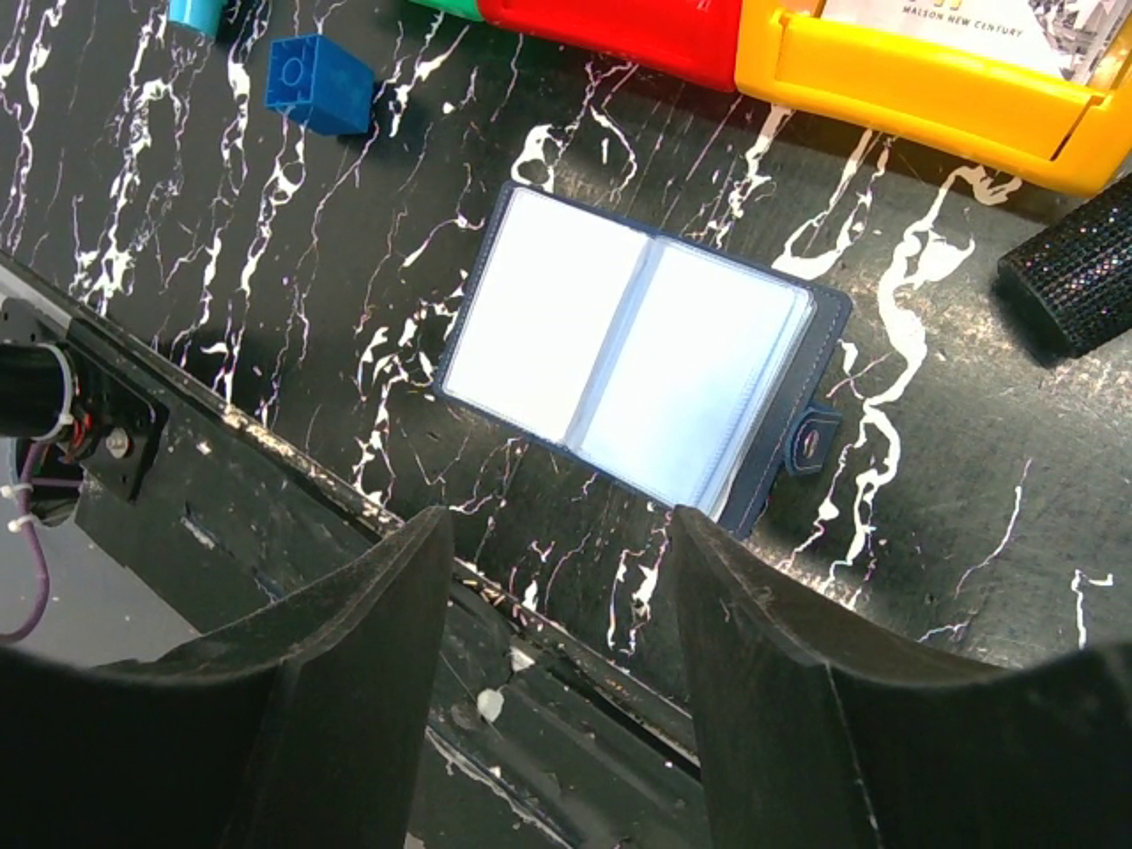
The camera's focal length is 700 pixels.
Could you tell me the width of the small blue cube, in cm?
4.9
